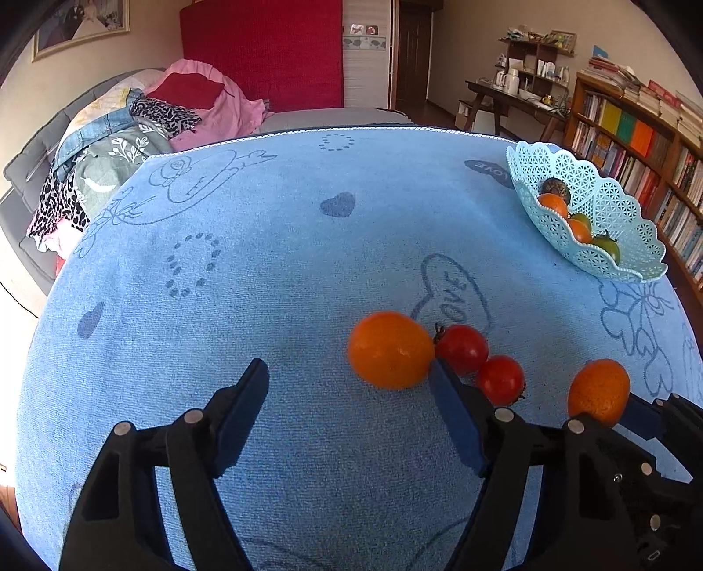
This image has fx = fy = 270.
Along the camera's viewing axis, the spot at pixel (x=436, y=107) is 363.9 cm out.
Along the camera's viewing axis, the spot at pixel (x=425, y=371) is 11.8 cm out.
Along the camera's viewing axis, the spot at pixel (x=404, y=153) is 30.8 cm out.
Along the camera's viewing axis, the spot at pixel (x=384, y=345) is 11.4 cm out.
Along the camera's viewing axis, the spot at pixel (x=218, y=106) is 112.9 cm out.
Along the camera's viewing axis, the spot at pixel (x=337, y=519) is 9.1 cm out.
